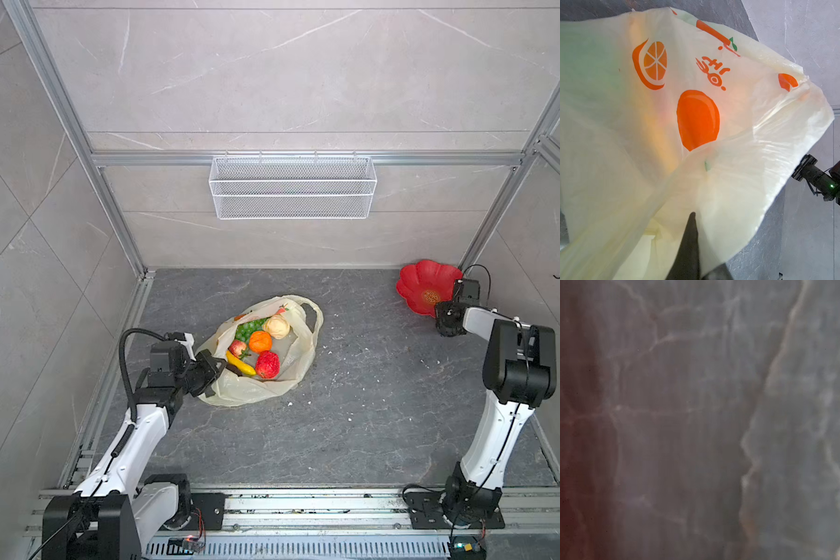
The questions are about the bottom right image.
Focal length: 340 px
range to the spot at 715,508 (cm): 9
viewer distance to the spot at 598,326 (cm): 9
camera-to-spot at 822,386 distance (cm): 8
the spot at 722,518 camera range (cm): 9
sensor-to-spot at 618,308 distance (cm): 9
